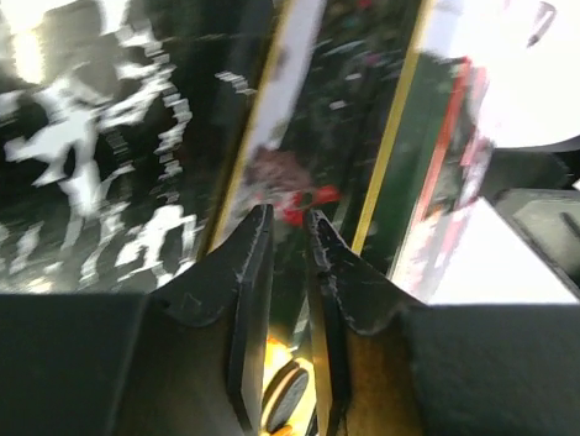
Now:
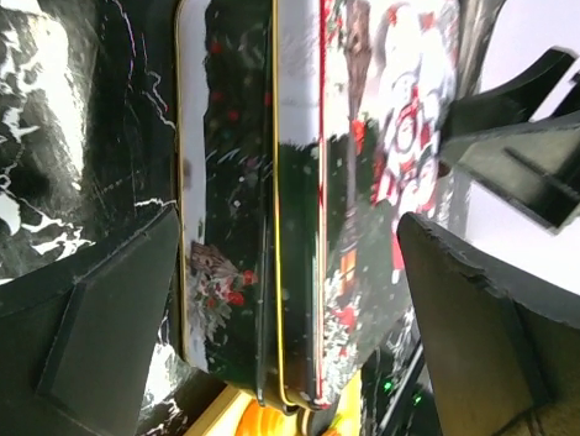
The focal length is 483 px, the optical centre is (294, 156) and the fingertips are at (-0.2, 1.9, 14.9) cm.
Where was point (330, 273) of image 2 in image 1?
[426, 217]
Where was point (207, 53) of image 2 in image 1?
out of view
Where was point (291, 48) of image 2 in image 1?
out of view
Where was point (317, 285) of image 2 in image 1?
[412, 226]
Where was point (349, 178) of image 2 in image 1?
[460, 122]
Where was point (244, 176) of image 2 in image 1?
[360, 72]
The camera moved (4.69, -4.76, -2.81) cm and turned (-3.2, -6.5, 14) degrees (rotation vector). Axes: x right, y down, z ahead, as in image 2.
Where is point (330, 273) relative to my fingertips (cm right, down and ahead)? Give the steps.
In image 1: (426, 217)
Lens distortion: small
Without the rotation = (426, 217) rotated by (3.2, 6.5, -14) degrees = (494, 150)
Disparity in x = 494 − 330 = 164 px
Pixels from centre = 494 − 294 = 200 px
Depth = (focal length × move right − pixels from centre × move ahead) / disparity = (483 × 4.69 − 200 × (-2.81)) / 164 = (2265.27 − (-562)) / 164 = 2827.27 / 164 = 17.2 cm
Right of the camera = (x − centre x) × depth / focal length = (330 − 294) × 17.2 / 483 = 1.3 cm
Down from the camera = (y − centre y) × depth / focal length = (273 − 156) × 17.2 / 483 = 4.2 cm
Offset = (right, down, depth) − fingertips = (1.3, 4.2, 17.2) − (-0.2, 1.9, 14.9) = (1.5, 2.3, 2.3) cm
If I closed now, would that point be between the fingertips? no
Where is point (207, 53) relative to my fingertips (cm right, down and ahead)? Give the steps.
In image 1: out of view, so can't triangulate
Depth ≈ 17.1 cm
Right of the camera = (x − centre x) × depth / focal length = (207 − 294) × 17.1 / 483 = -3.1 cm
Down from the camera = (y − centre y) × depth / focal length = (53 − 156) × 17.1 / 483 = -3.6 cm
Offset = (right, down, depth) − fingertips = (-3.1, -3.6, 17.1) − (-0.2, 1.9, 14.9) = (-2.9, -5.5, 2.2) cm
If I closed now, would that point be between the fingertips? no
